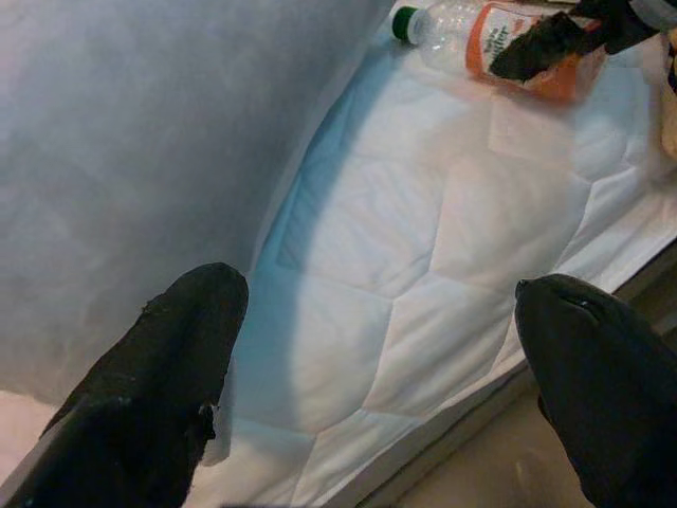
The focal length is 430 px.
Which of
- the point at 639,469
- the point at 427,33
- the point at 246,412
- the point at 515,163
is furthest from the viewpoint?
the point at 427,33

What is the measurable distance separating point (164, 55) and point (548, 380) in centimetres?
20.7

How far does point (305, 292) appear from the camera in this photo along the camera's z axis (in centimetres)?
29.3

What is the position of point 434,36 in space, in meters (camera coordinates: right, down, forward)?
(0.082, -0.192, 0.379)

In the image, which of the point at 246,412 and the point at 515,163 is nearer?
the point at 246,412

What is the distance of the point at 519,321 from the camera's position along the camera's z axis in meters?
0.10

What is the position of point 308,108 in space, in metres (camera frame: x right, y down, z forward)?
(-0.019, -0.087, 0.256)

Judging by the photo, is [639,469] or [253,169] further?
[253,169]

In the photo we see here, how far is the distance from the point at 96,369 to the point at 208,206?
0.14 meters

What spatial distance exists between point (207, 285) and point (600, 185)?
331 mm

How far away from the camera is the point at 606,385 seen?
0.07 meters

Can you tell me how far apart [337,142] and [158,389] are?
0.989ft

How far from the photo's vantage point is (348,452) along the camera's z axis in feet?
1.01

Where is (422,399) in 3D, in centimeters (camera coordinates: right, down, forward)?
(6.1, 10.7, 32.0)

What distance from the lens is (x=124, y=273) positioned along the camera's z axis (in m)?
0.17

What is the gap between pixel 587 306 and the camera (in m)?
0.08

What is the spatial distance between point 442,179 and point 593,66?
13.6cm

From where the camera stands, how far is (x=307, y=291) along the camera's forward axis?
0.29 metres

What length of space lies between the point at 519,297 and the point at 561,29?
27.3cm

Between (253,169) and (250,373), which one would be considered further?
(250,373)

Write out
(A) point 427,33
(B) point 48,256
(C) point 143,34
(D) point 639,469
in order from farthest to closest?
(A) point 427,33, (C) point 143,34, (B) point 48,256, (D) point 639,469

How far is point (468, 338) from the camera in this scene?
1.021 feet

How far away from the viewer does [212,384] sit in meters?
0.08
